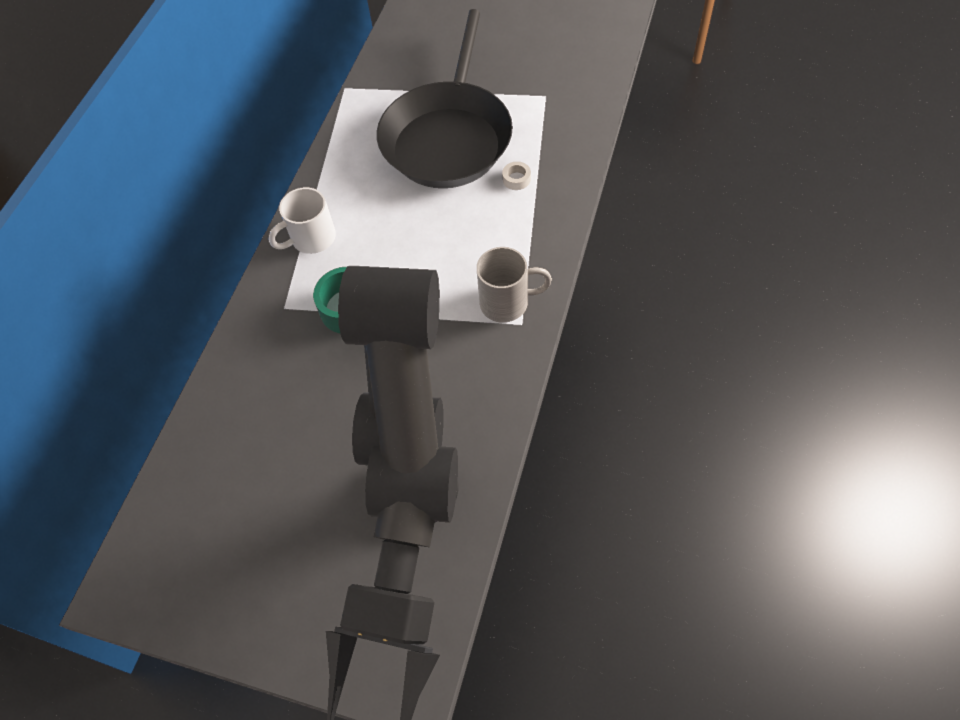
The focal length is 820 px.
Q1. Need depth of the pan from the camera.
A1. 1.49 m

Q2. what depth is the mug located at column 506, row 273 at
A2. 1.29 m

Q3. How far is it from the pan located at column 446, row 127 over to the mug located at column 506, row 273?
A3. 0.37 m

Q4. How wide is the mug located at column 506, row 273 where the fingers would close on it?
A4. 0.10 m

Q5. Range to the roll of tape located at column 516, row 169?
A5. 1.43 m

